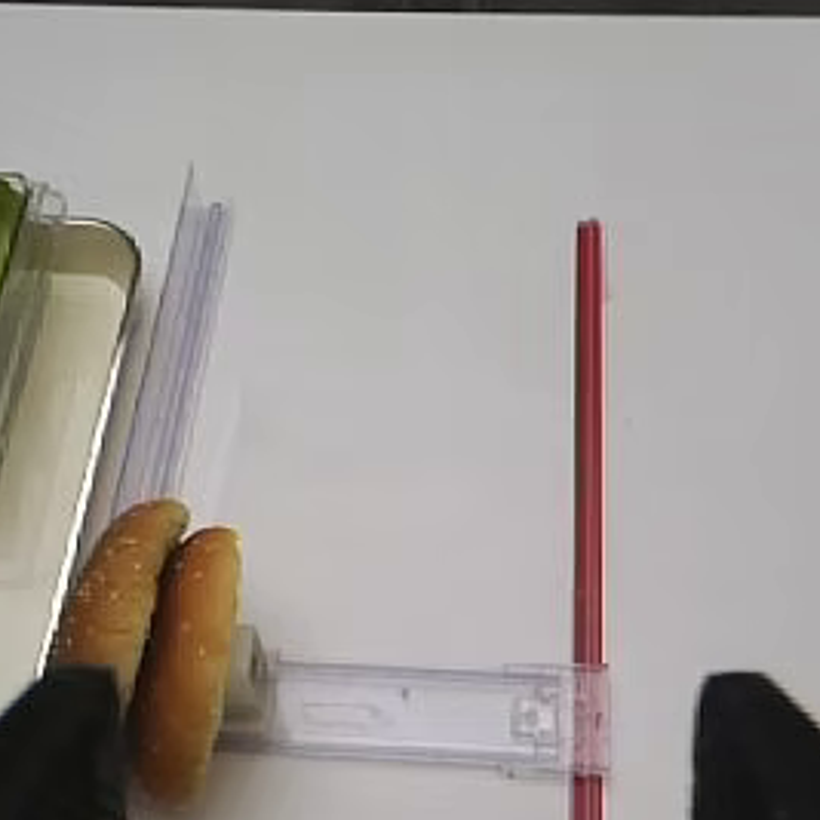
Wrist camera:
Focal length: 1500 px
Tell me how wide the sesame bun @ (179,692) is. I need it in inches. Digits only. 1.0
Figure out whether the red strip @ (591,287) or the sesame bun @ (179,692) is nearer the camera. sesame bun
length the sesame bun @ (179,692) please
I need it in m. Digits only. 0.084
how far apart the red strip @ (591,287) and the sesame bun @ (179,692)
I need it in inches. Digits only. 10.5
